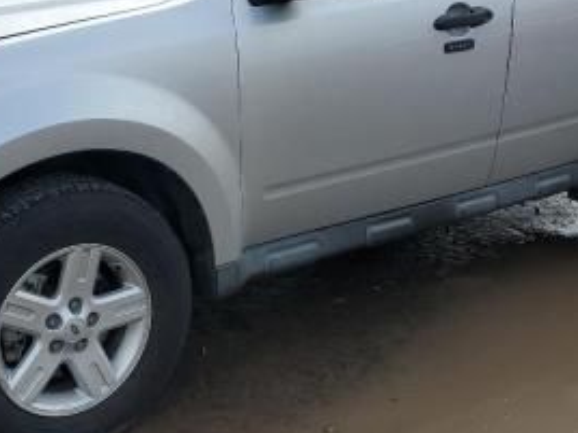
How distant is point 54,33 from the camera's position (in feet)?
9.40

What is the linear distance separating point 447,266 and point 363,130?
54.4 inches

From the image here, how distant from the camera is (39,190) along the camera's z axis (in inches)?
113

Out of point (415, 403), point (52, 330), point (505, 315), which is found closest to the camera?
point (52, 330)

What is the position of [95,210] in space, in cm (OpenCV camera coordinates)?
(-53, -2, 295)

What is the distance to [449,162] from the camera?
393 centimetres

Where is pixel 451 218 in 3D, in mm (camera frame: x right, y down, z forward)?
(587, 3, 4064)

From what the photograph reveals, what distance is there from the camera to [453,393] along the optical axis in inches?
147

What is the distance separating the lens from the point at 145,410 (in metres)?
3.33

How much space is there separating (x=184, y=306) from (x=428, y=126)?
1102 mm

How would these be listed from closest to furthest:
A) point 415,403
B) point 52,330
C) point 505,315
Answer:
point 52,330
point 415,403
point 505,315

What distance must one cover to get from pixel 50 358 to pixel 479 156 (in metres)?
1.79

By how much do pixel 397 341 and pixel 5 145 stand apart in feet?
6.09

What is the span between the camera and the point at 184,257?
3.23 m

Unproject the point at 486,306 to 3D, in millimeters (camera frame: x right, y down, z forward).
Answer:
(761, 347, 4397)

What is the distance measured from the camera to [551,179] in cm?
437

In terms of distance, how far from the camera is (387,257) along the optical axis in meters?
4.84

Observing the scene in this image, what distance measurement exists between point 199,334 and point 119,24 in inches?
56.7

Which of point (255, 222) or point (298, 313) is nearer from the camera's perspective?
point (255, 222)

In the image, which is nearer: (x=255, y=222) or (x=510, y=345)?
(x=255, y=222)

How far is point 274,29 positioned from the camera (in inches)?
129

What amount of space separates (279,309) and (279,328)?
0.17 metres

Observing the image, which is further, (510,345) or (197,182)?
(510,345)
